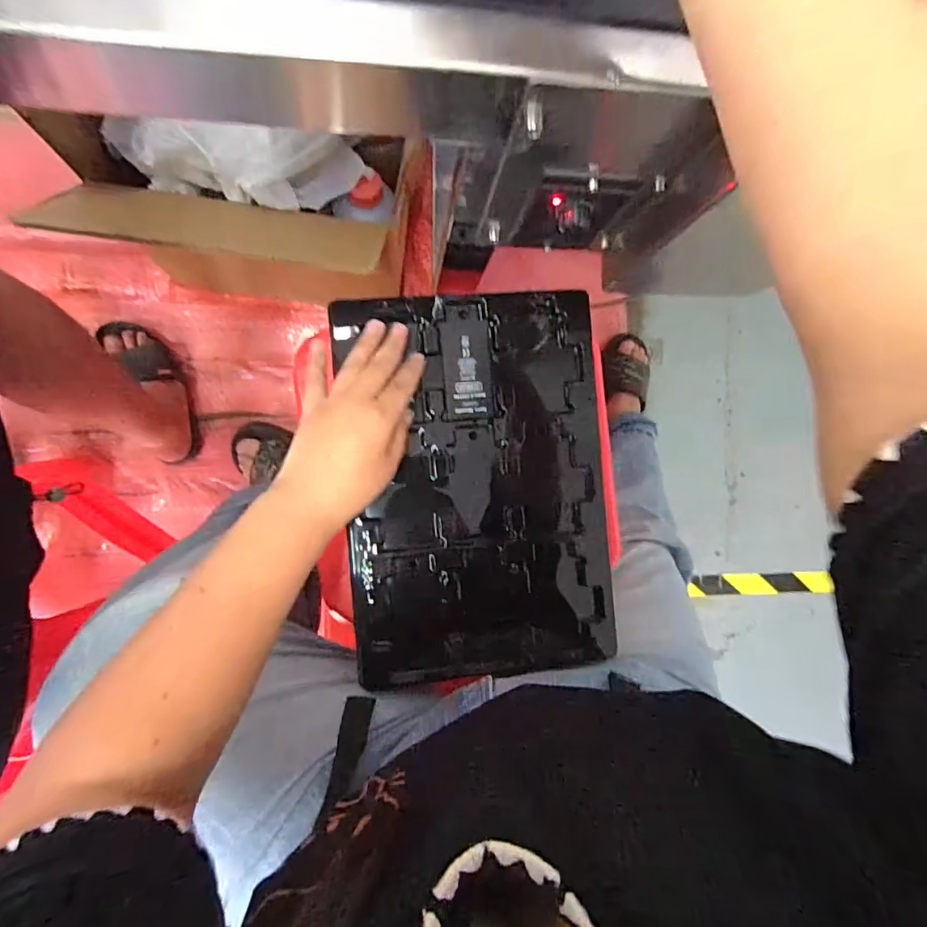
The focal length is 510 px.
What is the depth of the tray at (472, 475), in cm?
44.3
